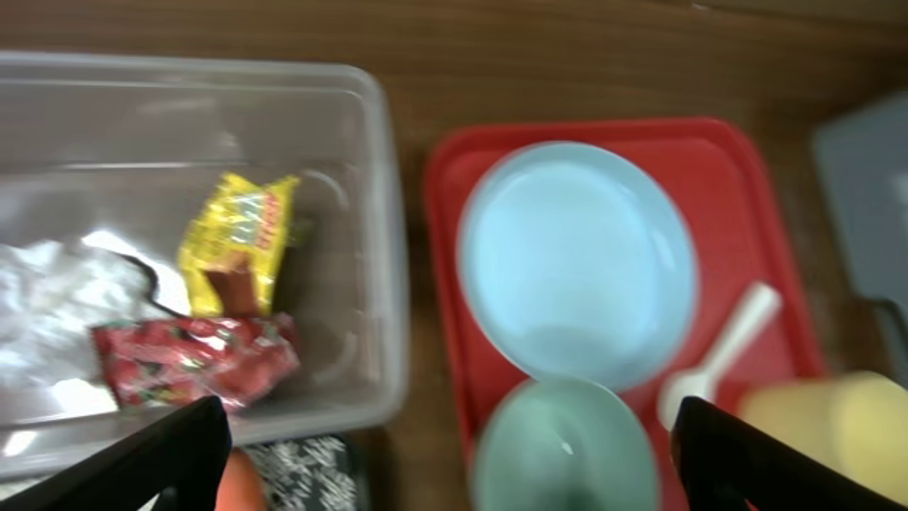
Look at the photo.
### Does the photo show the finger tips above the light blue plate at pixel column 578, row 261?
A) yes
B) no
B

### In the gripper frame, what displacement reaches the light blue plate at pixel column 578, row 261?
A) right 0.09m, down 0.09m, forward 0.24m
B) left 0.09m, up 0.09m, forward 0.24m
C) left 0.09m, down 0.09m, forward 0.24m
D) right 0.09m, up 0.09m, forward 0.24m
A

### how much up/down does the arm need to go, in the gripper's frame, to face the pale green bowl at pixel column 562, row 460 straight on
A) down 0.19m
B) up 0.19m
A

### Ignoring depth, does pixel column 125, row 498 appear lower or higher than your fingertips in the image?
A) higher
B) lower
B

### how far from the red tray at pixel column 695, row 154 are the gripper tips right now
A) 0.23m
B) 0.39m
B

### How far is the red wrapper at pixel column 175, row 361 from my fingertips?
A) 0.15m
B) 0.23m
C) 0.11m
B

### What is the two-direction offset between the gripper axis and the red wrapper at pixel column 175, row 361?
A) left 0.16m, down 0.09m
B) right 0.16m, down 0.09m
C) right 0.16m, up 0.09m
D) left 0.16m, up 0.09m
A

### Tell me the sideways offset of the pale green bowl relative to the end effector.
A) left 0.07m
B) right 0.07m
B

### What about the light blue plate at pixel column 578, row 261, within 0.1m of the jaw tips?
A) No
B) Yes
A

